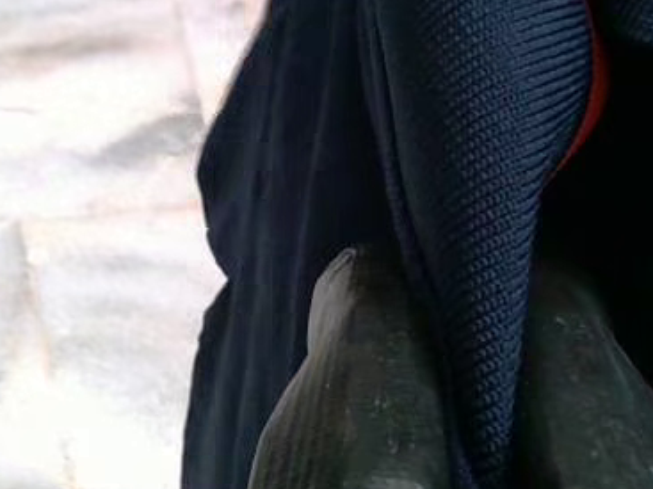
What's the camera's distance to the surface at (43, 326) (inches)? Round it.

Roughly 34 in.

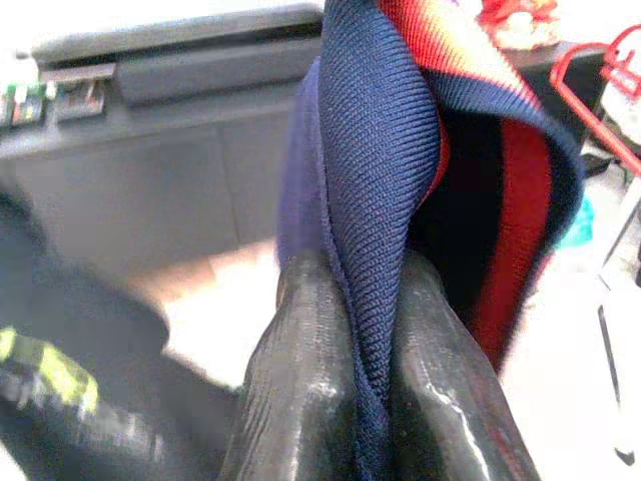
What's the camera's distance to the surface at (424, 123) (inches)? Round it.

Roughly 3 in.

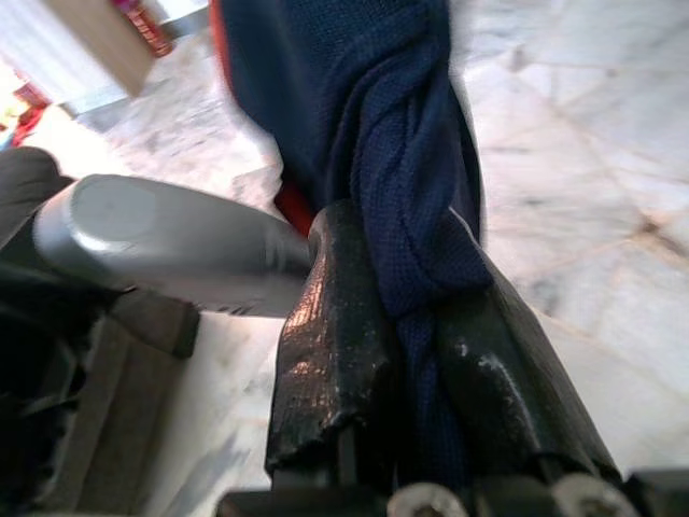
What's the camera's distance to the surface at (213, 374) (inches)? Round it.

Roughly 38 in.

